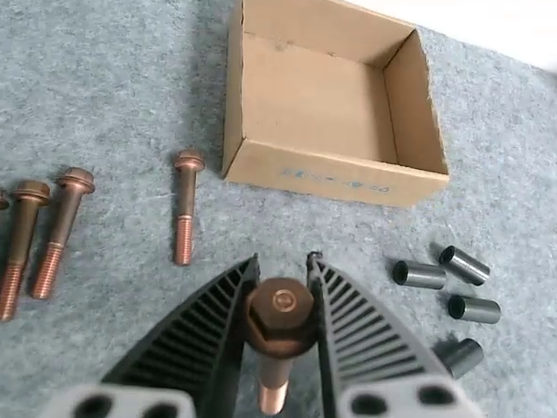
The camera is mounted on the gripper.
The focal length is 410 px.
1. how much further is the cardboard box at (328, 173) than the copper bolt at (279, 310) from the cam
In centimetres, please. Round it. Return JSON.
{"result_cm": 17}
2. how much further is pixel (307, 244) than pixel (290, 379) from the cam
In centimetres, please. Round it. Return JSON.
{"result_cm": 4}
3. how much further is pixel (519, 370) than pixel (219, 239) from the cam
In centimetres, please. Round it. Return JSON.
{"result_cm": 4}
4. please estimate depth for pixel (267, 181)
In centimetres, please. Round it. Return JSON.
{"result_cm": 28}
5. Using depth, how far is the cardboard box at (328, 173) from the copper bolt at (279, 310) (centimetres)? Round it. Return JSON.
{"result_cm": 18}
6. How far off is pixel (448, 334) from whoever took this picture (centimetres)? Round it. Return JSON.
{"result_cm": 30}
